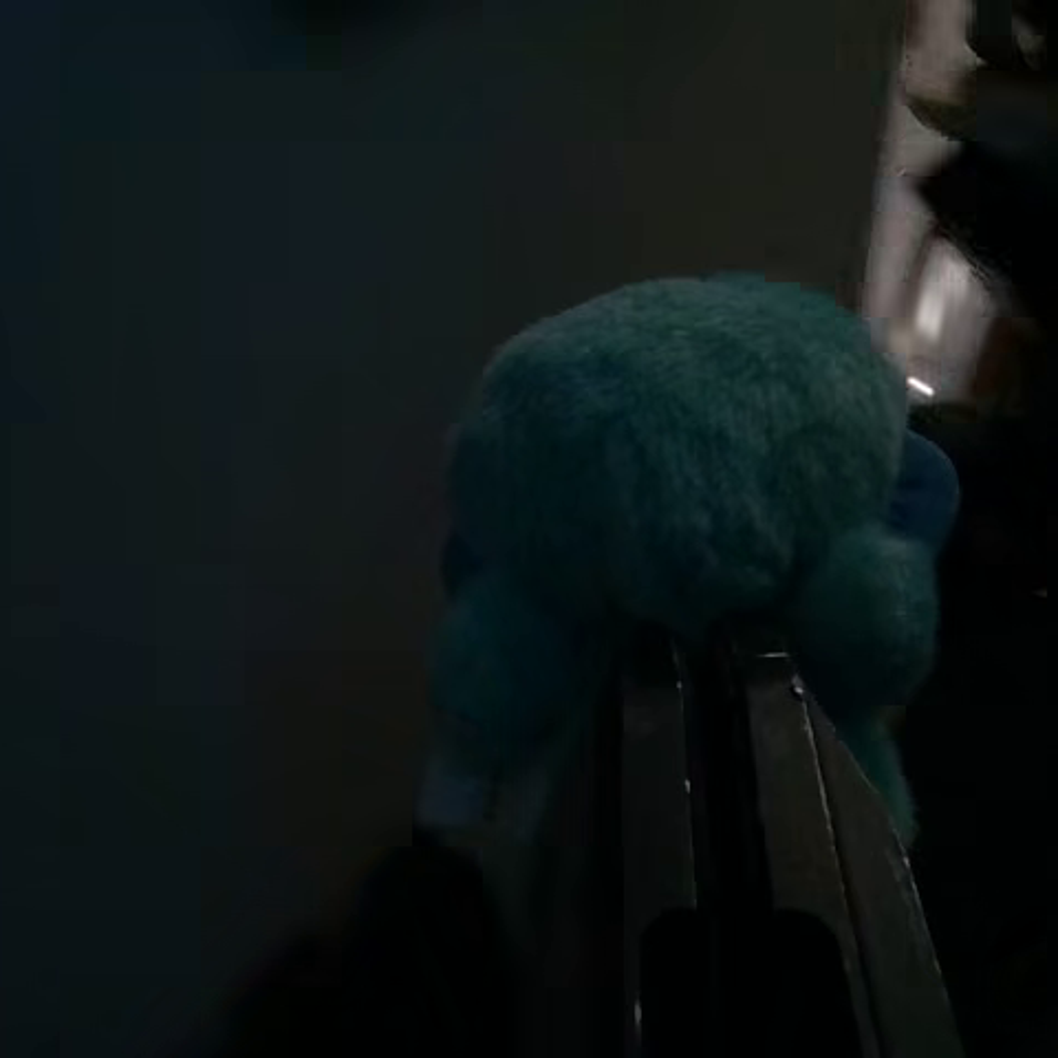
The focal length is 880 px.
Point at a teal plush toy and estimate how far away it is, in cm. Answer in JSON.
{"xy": [684, 457], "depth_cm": 10.5}
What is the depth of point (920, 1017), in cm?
6.4
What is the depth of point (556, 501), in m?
0.111
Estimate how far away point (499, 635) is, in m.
0.118
